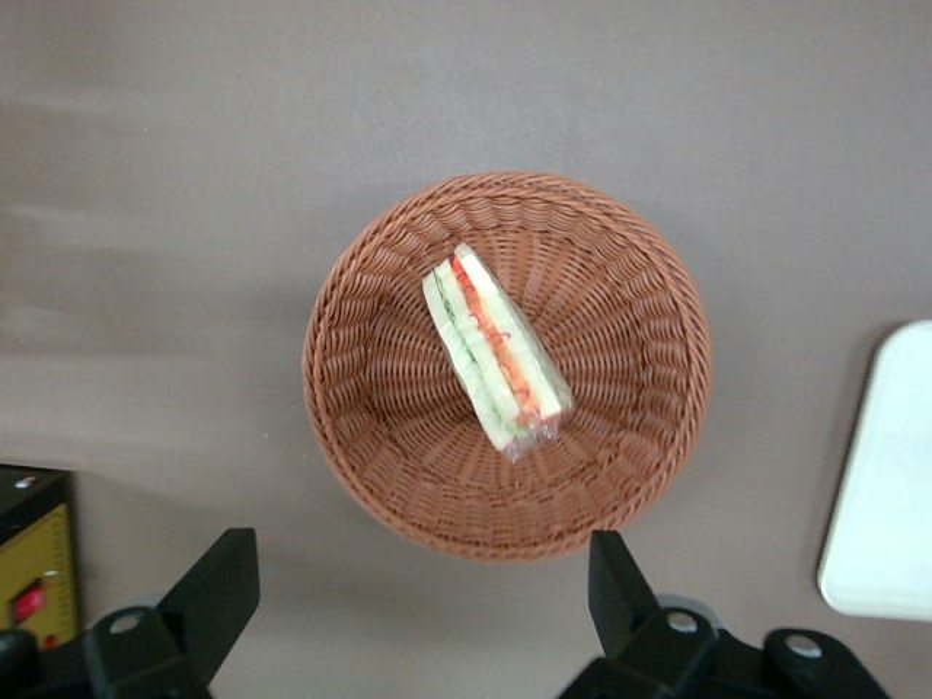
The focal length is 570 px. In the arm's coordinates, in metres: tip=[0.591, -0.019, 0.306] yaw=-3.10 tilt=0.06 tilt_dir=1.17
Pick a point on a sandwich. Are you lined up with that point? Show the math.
Sandwich: at (494, 356)
Going straight down, the gripper lands at: (457, 368)
Gap right in the picture ≈ 0.024 m
Gap up in the picture ≈ 0.009 m
Picture right, in the arm's axes = (cos(yaw), sin(yaw)) = (cos(-3.10), sin(-3.10)) = (-0.999, -0.042)
Picture up, in the arm's axes = (-sin(yaw), cos(yaw)) = (0.042, -0.999)
Move = gap right × picture right + gap up × picture up = 0.024 × (-0.999, -0.042) + 0.009 × (0.042, -0.999) = (-0.024, -0.010) m
Goal = tip + move = (0.591, -0.019) + (-0.024, -0.010) = (0.567, -0.029) m
Length of the move = √((-0.024)² + (-0.010)²) = 0.026 m
Lined up (within 0.02 m)? 0.026 ≥ 0.02, so no
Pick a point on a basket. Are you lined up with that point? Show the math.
Basket: at (625, 293)
Going straight down, the gripper lands at: (457, 368)
Gap right in the picture ≈ 0.127 m
Gap up in the picture ≈ 0.039 m
Picture right, in the arm's axes = (cos(yaw), sin(yaw)) = (cos(-3.10), sin(-3.10)) = (-0.999, -0.042)
Picture up, in the arm's axes = (-sin(yaw), cos(yaw)) = (0.042, -0.999)
Move = gap right × picture right + gap up × picture up = 0.127 × (-0.999, -0.042) + 0.039 × (0.042, -0.999) = (-0.125, -0.044) m
Goal = tip + move = (0.591, -0.019) + (-0.125, -0.044) = (0.466, -0.063) m
Length of the move = √((-0.125)² + (-0.044)²) = 0.133 m
Lined up (within 0.02 m)? 0.133 ≥ 0.02, so no
